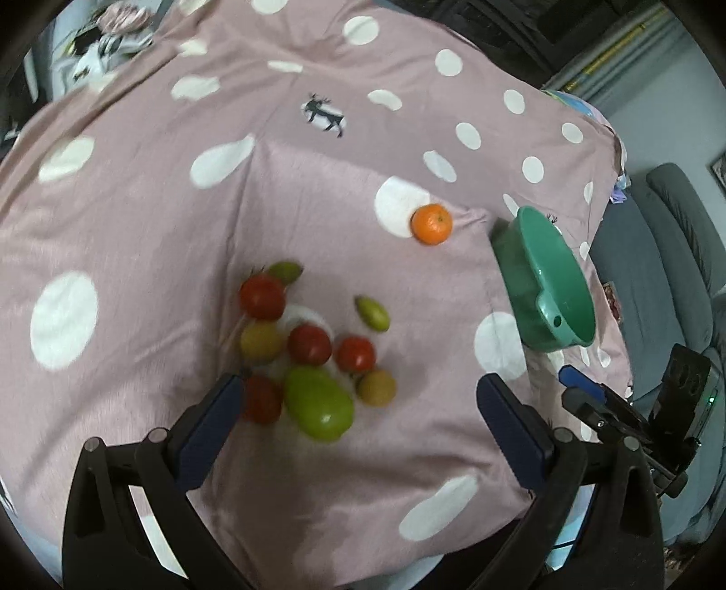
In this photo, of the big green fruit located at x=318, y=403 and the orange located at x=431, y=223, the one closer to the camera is the big green fruit.
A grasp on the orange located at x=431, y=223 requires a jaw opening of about 47 millimeters.
